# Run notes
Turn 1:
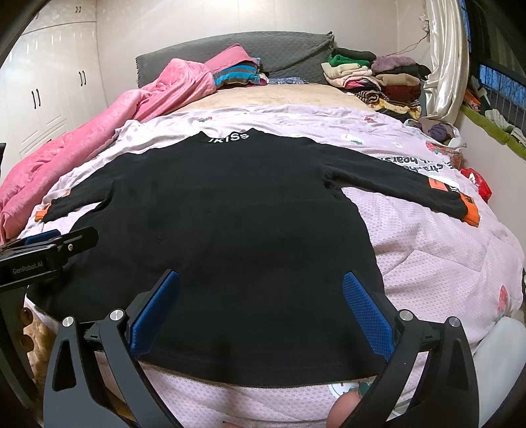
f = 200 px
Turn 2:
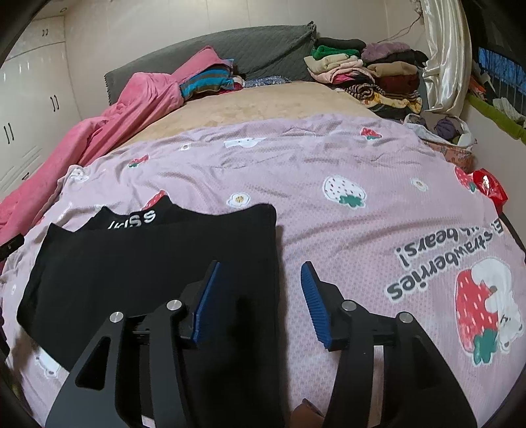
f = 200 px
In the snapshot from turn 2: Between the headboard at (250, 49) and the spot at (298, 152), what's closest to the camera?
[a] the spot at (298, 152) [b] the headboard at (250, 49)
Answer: [a]
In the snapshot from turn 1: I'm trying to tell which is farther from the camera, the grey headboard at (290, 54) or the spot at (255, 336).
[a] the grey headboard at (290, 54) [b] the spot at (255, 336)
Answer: [a]
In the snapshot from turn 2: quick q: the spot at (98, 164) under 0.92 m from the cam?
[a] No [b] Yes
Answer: [b]
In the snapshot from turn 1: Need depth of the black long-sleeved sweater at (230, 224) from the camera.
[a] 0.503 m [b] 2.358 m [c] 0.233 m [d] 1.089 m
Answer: [c]
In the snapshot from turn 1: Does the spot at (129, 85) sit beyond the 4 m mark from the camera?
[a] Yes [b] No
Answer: [b]
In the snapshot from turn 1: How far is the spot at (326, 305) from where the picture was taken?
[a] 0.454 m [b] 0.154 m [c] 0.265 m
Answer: [b]
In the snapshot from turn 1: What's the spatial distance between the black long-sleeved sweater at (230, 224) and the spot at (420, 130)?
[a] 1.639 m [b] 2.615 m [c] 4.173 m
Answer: [a]
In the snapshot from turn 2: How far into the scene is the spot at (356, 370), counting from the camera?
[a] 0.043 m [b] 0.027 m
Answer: [a]
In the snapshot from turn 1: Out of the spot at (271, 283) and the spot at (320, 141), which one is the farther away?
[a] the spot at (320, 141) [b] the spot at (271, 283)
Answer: [a]
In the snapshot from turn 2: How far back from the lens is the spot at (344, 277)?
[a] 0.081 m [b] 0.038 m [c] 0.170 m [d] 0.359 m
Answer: [c]
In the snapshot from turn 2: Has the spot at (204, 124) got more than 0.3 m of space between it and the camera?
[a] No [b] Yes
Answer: [b]
